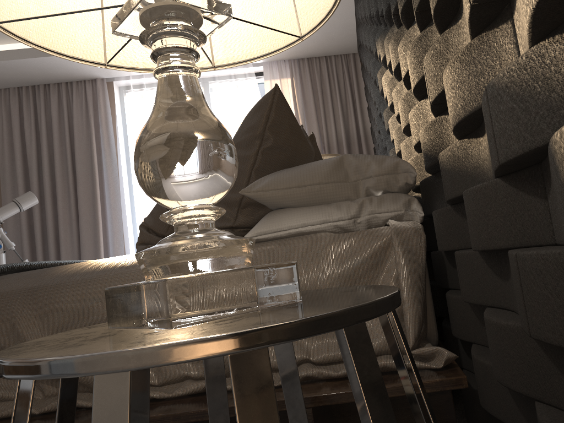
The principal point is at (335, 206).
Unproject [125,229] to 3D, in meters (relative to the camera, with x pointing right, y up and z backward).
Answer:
(-1.94, -0.22, -4.49)

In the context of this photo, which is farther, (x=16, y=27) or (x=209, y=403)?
(x=209, y=403)

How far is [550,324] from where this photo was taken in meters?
0.50

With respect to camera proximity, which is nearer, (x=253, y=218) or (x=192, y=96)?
(x=192, y=96)

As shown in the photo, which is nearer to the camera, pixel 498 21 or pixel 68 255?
pixel 498 21

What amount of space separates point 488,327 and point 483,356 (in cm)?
20

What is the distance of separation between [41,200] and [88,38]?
14.2ft

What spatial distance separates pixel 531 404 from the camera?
2.36 ft

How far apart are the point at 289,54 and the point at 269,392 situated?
15.0 feet

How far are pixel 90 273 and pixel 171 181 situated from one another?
2.85ft

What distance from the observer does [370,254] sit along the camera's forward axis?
1.16m

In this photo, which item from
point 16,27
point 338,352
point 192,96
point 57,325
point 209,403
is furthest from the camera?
point 57,325

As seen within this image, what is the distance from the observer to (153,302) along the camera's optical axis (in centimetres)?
50

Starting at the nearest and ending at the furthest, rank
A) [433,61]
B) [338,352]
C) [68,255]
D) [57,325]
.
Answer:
1. [433,61]
2. [338,352]
3. [57,325]
4. [68,255]

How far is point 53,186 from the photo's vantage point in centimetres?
445

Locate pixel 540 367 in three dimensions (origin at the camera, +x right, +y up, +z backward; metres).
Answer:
(0.26, -0.20, -0.62)

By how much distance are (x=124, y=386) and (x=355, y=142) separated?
4.41 meters

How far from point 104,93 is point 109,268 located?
153 inches

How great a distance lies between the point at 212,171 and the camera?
0.56 metres

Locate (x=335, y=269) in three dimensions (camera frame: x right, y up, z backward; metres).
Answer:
(0.00, -0.15, -1.14)

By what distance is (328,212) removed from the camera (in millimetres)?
1249

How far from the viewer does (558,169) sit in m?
0.40

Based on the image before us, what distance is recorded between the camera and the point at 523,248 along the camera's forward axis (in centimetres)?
63
